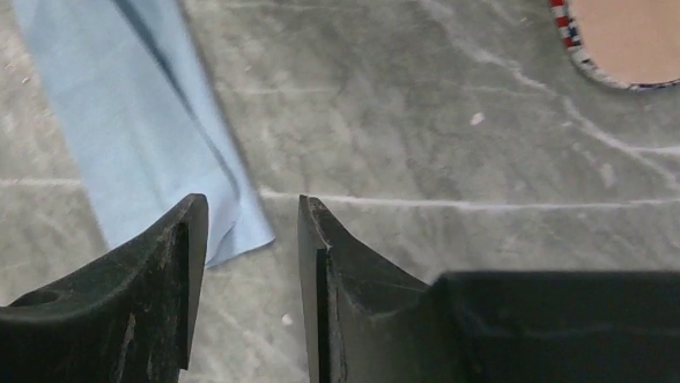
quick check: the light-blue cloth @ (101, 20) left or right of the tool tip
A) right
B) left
B) left
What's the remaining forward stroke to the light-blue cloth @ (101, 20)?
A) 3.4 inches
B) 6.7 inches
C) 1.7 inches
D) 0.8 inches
A) 3.4 inches
